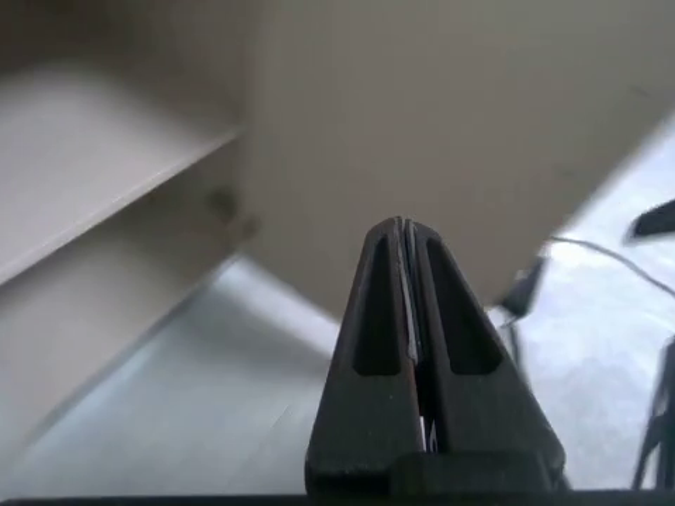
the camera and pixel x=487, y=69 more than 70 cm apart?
Nope
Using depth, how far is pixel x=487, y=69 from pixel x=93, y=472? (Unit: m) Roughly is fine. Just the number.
0.72
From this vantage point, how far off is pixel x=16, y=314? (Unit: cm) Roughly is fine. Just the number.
63
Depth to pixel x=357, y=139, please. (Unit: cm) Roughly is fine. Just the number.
51
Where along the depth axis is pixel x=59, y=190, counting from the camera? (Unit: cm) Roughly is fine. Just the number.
44
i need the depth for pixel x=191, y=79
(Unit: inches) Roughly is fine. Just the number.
23
